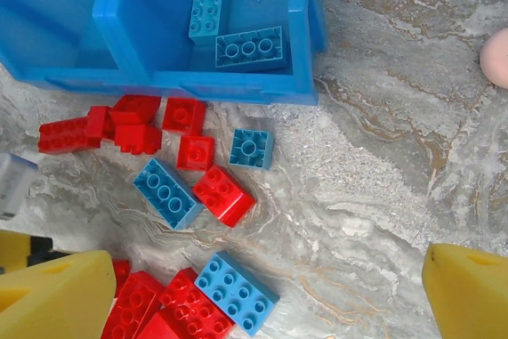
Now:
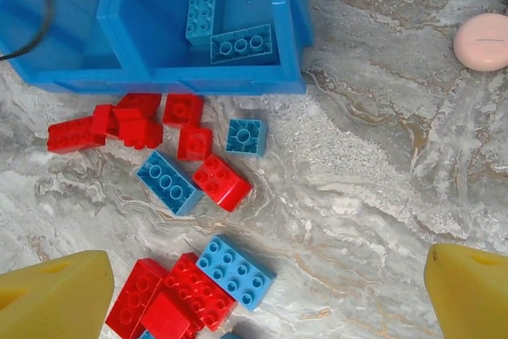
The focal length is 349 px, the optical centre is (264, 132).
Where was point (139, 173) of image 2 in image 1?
[135, 182]
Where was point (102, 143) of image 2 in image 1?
[97, 146]
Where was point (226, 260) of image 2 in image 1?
[227, 281]
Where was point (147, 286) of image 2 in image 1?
[140, 301]
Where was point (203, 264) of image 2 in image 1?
[202, 284]
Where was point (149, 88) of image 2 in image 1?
[148, 91]
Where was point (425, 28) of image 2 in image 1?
[449, 37]
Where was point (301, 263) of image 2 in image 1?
[306, 286]
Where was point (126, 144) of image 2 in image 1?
[123, 149]
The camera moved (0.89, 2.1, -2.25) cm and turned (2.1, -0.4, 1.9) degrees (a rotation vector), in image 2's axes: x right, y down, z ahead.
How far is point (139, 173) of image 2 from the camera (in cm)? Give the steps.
Same point in image 1: (135, 182)
Lens distortion: small
Without the rotation = (135, 182) rotated by (-2.1, 0.4, -1.9) degrees = (139, 199)
Disparity in y = 199 − 173 = 26 px
Pixels from centre = 199 − 132 = 67 px
Depth = (focal length × move down − pixels from centre × move ahead) / disparity = (349 × 2.1 − 67 × (-2.25)) / 26 = (732.9 − (-150.75)) / 26 = 883.65 / 26 = 34.0 cm
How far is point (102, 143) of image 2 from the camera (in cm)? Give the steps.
Same point in image 1: (97, 146)
Lens distortion: small
Without the rotation = (97, 146) rotated by (-2.1, 0.4, -1.9) degrees = (100, 164)
Disparity in y = 164 − 143 = 21 px
Pixels from centre = 164 − 132 = 32 px
Depth = (focal length × move down − pixels from centre × move ahead) / disparity = (349 × 2.1 − 32 × (-2.25)) / 21 = (732.9 − (-72)) / 21 = 804.9 / 21 = 38.3 cm
